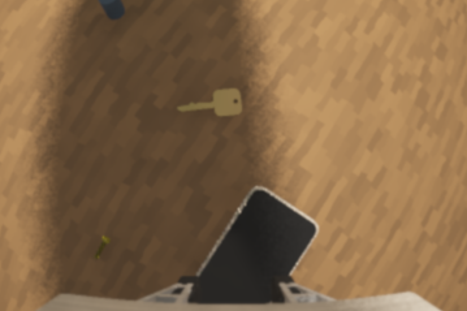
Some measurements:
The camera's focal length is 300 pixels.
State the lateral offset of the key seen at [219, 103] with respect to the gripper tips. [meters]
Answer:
left by 0.014
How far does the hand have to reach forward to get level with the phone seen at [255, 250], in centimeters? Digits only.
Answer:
10.1
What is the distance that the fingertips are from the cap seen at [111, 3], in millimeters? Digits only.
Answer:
245
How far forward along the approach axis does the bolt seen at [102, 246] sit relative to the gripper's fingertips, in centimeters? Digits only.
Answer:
8.9
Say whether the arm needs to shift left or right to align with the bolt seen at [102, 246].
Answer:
left
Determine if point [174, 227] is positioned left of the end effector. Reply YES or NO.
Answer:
YES.
